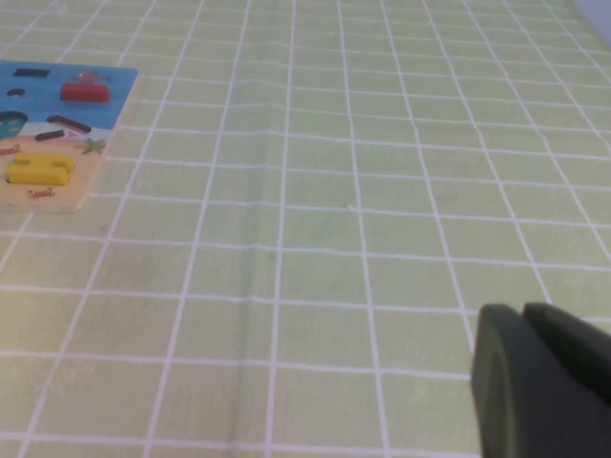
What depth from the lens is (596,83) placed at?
1.656 ft

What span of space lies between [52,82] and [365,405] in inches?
13.47

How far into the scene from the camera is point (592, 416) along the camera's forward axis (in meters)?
0.07

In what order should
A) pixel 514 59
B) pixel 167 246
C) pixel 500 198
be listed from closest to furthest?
pixel 167 246, pixel 500 198, pixel 514 59

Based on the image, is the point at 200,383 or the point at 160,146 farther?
the point at 160,146

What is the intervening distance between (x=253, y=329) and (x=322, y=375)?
0.132 ft

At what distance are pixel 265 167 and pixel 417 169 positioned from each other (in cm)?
10.2

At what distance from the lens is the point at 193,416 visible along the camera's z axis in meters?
0.24

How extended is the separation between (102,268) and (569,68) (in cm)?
44.7

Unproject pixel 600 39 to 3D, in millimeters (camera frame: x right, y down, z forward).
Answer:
(305, -197, 584)

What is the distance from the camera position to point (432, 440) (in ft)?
0.78

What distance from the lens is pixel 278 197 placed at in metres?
0.35

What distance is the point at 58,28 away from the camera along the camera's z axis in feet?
1.71

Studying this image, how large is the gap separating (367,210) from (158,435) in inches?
7.12

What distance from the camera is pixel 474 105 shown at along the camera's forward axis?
0.46m

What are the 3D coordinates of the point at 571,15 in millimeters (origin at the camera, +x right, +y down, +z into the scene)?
(296, -239, 630)

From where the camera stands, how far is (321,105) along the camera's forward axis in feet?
1.46

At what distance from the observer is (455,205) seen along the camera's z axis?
0.36 meters

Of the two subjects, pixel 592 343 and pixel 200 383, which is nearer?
pixel 592 343

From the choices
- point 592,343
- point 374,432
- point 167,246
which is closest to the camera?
point 592,343

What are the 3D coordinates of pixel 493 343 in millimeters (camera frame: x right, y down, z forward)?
(35, 20, 105)

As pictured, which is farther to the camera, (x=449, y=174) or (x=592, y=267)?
(x=449, y=174)

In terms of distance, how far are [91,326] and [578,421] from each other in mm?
238
